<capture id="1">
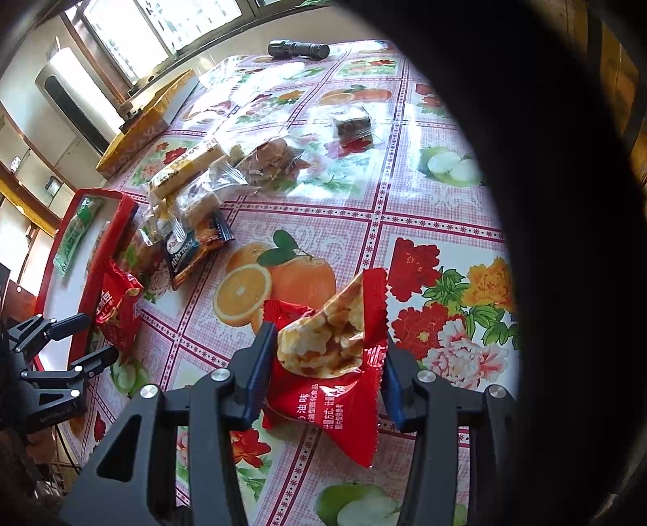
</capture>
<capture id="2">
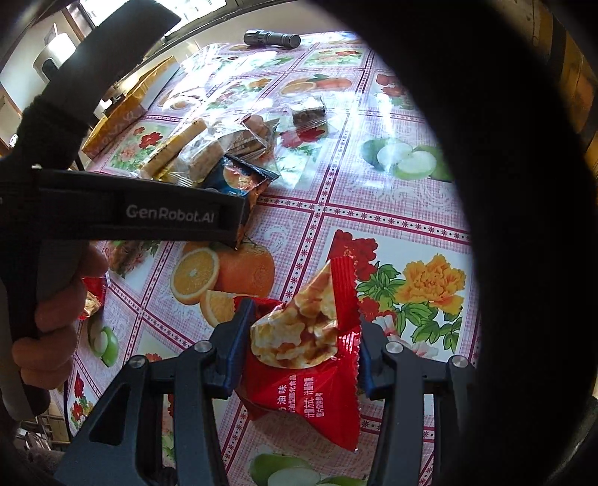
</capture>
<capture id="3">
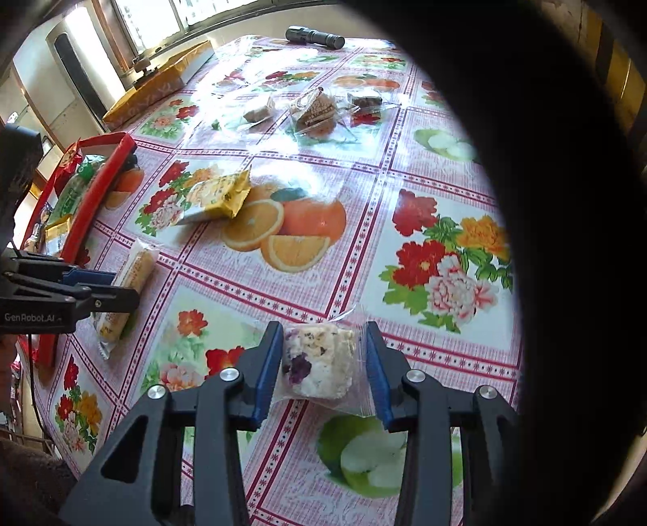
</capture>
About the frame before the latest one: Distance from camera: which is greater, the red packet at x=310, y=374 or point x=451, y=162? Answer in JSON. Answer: {"value": "point x=451, y=162"}
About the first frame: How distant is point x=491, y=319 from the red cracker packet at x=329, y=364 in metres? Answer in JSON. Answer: {"value_m": 0.093}
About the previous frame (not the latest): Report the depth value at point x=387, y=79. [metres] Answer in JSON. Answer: {"value_m": 0.212}
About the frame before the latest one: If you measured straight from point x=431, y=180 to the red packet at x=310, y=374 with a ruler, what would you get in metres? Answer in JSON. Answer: {"value_m": 0.148}
